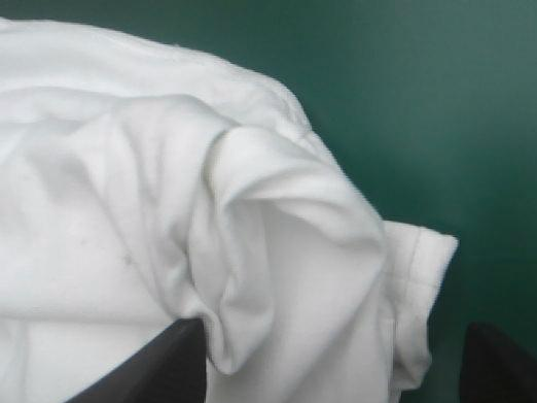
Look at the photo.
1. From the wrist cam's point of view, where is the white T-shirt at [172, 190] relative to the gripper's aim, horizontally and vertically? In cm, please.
left: 3.8 cm / up: 3.8 cm
